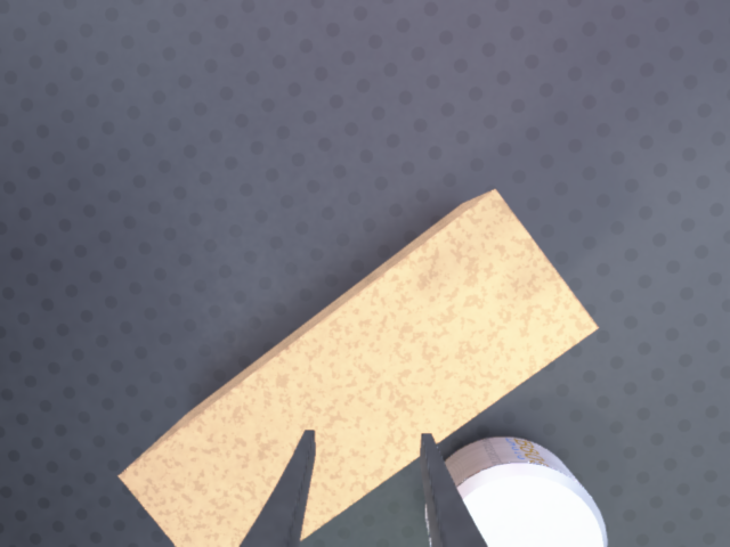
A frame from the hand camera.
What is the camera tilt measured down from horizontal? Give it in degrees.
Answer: 85
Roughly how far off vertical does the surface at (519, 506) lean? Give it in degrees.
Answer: 90
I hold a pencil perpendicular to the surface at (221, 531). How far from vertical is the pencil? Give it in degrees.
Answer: 0
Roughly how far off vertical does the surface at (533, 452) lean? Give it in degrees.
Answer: 0
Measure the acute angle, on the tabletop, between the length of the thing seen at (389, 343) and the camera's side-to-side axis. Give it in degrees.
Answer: 38
